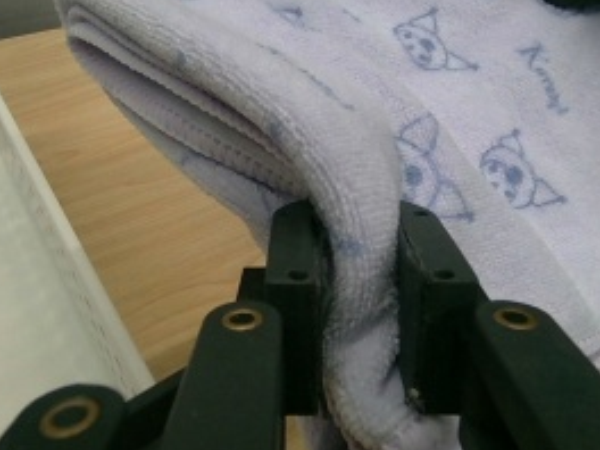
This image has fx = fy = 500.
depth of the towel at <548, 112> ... 167 millimeters
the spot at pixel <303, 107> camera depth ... 95 millimeters
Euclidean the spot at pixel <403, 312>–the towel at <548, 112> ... 114 millimeters
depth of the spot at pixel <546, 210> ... 151 millimeters
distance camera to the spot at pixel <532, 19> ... 179 millimeters
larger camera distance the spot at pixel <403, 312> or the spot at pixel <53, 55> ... the spot at pixel <53, 55>
